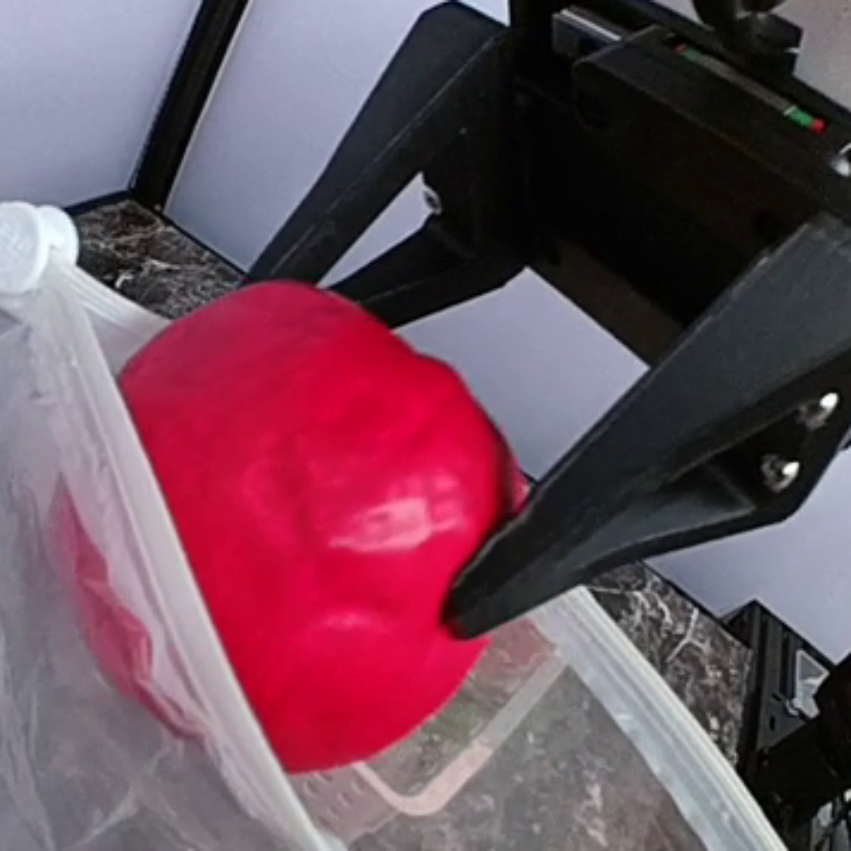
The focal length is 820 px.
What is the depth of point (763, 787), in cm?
54.0
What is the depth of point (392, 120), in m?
0.135
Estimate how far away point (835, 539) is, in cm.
67.0
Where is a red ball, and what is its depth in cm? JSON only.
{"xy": [334, 473], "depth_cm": 10.3}
